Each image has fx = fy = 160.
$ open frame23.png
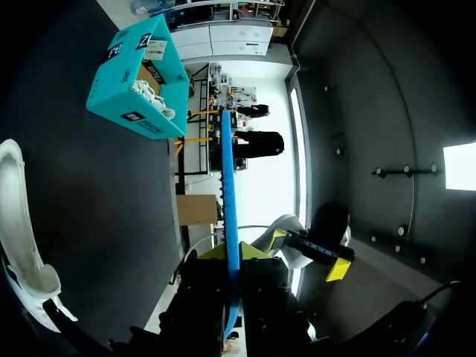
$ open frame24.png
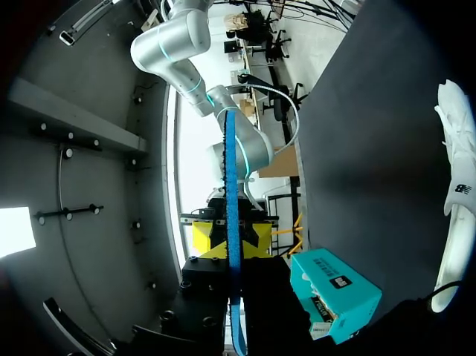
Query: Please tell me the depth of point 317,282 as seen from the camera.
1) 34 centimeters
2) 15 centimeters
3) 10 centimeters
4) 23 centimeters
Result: 1
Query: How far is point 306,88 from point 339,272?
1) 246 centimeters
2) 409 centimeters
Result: 1
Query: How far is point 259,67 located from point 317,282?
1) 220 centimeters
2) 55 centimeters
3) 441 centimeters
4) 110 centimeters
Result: 3
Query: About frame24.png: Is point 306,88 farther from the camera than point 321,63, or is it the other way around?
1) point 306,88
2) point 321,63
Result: 1
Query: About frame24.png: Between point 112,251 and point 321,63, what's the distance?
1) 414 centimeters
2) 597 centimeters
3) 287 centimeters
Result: 1
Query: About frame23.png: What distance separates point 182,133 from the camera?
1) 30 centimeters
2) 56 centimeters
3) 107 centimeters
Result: 2
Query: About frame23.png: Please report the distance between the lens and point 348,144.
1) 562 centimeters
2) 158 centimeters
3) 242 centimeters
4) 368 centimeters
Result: 3
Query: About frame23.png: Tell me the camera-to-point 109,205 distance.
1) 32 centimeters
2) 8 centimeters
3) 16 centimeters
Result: 1
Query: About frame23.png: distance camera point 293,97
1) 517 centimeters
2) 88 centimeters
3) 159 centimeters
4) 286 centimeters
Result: 4
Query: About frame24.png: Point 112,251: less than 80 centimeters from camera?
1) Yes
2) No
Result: 2
